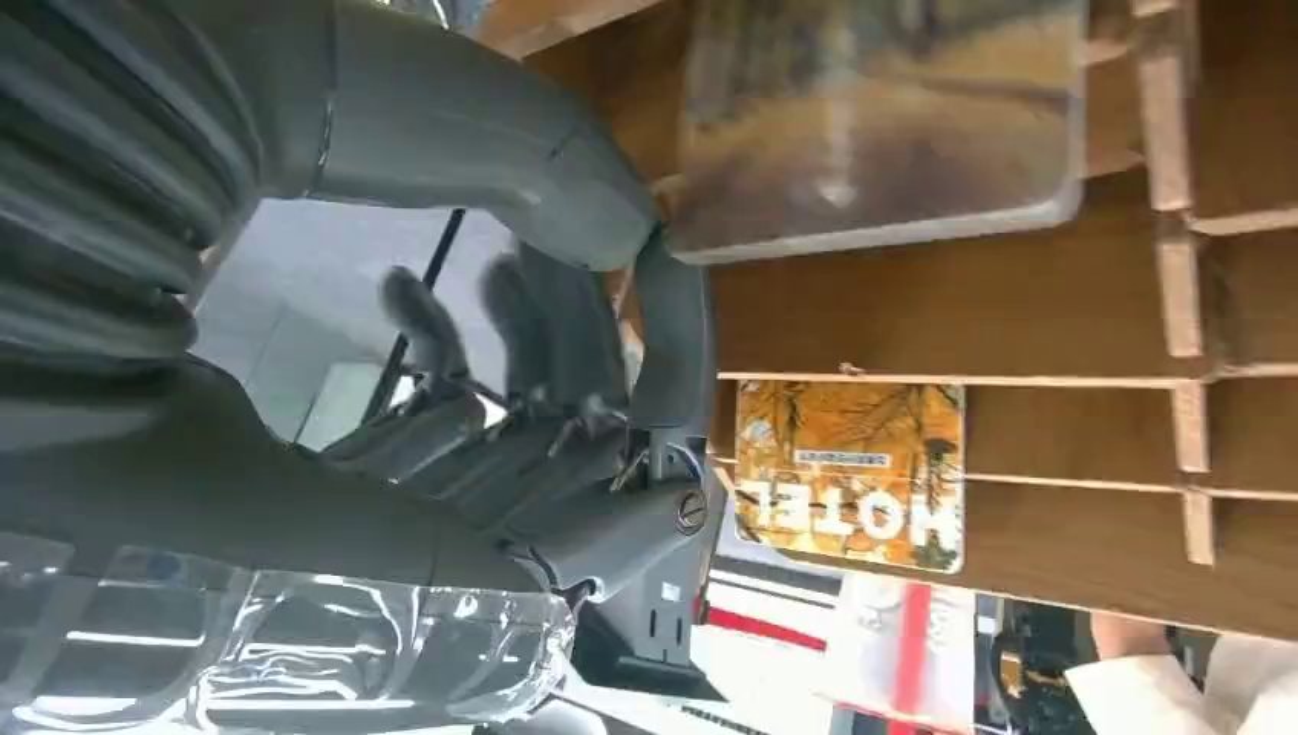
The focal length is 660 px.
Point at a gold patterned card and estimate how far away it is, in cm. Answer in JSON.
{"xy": [850, 478], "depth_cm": 14.9}
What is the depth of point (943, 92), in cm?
8.6
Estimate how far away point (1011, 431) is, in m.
0.135
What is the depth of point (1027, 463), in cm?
13.0
